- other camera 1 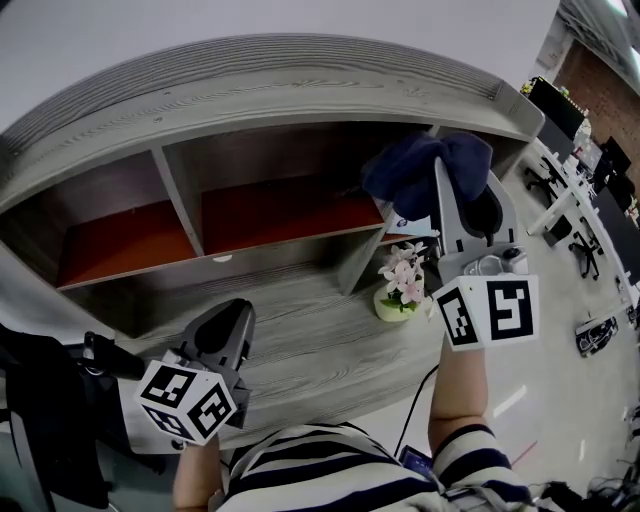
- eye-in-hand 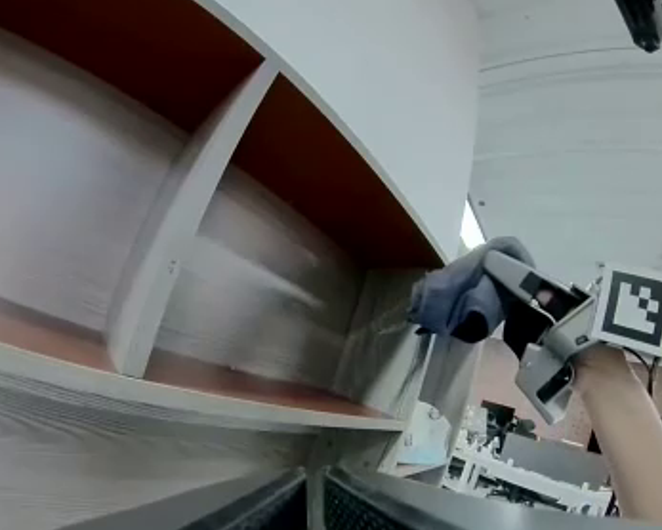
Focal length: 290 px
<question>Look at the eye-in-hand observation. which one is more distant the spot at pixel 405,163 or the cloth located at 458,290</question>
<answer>spot at pixel 405,163</answer>
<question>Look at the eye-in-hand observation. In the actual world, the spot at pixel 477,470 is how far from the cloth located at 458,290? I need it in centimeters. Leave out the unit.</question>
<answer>289.1</answer>
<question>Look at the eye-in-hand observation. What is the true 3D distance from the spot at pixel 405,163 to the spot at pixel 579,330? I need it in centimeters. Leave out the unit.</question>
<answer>42.7</answer>
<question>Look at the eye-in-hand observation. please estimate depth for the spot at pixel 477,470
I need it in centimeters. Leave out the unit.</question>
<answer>211.6</answer>
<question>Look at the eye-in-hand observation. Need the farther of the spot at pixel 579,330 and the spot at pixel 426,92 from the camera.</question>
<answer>spot at pixel 426,92</answer>
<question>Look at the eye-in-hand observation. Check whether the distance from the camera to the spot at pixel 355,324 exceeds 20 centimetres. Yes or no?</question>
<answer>Yes</answer>
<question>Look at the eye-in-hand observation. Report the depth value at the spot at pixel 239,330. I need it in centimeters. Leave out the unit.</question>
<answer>29.9</answer>
